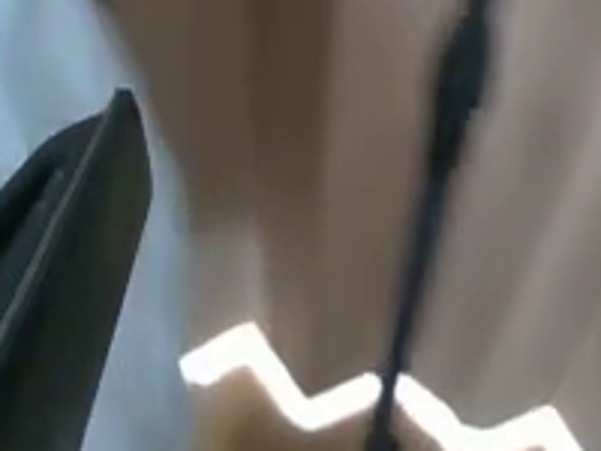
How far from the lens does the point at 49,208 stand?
4.09 inches

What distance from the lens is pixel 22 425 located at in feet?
0.303

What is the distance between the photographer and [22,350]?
0.091m

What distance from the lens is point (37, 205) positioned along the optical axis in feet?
0.344
